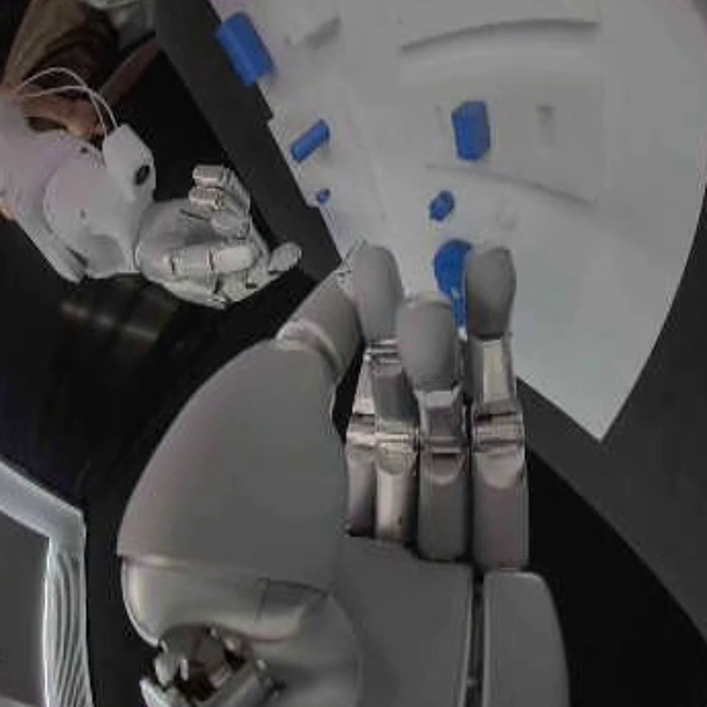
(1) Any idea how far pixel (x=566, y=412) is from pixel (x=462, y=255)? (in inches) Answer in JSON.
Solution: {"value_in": 5.9}
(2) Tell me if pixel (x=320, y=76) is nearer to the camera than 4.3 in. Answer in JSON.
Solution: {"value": false}
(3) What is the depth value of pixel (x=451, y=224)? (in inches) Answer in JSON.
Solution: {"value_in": 7.9}
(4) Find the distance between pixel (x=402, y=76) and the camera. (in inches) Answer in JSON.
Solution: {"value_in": 5.6}
